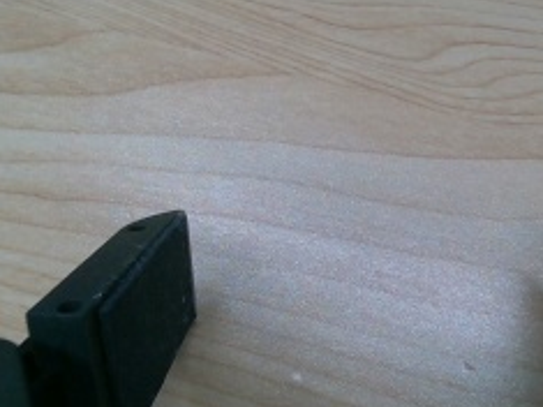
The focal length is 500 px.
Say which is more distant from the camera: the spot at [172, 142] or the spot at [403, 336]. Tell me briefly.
That's the spot at [172, 142].
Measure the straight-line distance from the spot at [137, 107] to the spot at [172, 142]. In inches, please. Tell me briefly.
It's about 0.6 inches.
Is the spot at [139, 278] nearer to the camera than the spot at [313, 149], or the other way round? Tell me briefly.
It's the spot at [139, 278].
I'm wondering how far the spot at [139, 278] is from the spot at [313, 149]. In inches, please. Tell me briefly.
About 2.3 inches, straight-line.
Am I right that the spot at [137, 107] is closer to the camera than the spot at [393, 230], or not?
No
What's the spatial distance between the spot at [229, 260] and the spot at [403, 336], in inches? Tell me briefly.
Around 1.6 inches.
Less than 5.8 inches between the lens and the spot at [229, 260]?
Yes
